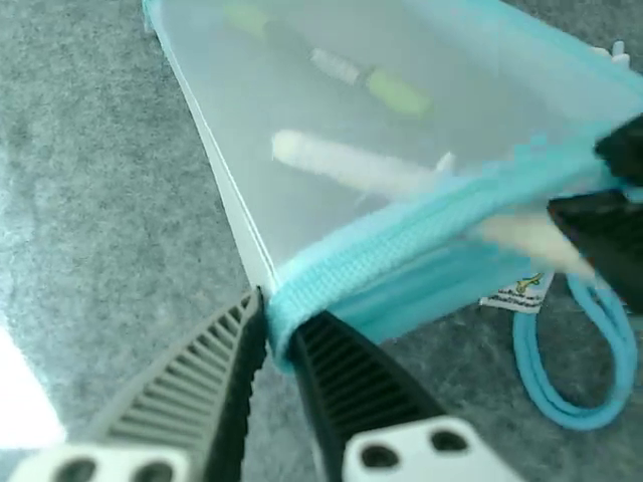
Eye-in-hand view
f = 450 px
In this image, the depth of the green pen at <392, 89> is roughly 198 mm.
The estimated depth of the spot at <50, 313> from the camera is 202 mm.
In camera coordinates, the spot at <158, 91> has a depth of 229 mm.
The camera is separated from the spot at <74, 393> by 194 mm.
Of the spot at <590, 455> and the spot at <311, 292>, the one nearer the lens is the spot at <311, 292>.
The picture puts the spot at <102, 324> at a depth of 200 mm.
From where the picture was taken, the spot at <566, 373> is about 188 mm away.
